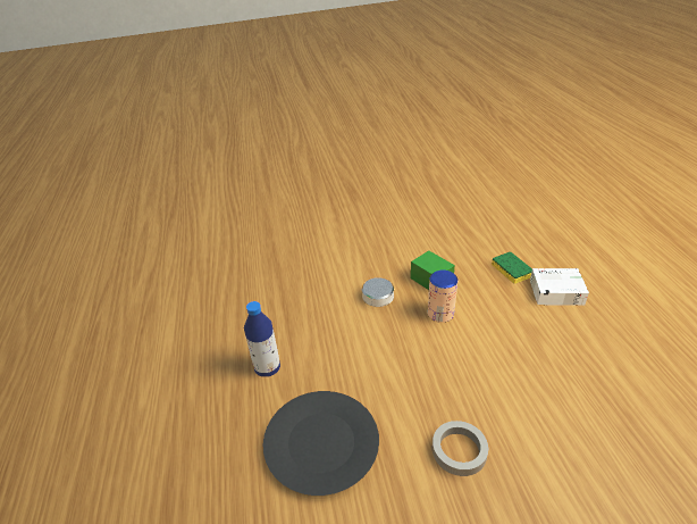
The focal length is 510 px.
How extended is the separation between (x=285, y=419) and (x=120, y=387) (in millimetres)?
416

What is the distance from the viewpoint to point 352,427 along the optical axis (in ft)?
3.457

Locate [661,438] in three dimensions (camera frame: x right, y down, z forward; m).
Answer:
(0.605, 0.342, 1.017)

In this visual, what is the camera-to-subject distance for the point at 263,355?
1127 millimetres

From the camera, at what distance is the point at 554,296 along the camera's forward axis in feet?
4.250

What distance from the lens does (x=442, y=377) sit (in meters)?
1.151

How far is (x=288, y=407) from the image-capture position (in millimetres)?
1089

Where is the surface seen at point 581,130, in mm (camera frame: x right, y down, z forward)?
(919, -519, 2070)

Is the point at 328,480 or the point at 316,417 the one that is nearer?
the point at 328,480

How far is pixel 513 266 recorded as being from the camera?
1.402 metres

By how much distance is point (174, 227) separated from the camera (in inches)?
66.23

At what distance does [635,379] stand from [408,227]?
2.425 ft

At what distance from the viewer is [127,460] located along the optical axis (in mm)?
1018

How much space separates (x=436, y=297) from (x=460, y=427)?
32.3cm

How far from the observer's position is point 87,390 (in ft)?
3.817

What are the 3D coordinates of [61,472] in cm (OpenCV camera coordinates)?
(-58.4, 42.8, 100.3)

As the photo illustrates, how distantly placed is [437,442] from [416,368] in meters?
0.206

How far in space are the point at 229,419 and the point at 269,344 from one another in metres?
0.181

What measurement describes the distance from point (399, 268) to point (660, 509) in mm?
790
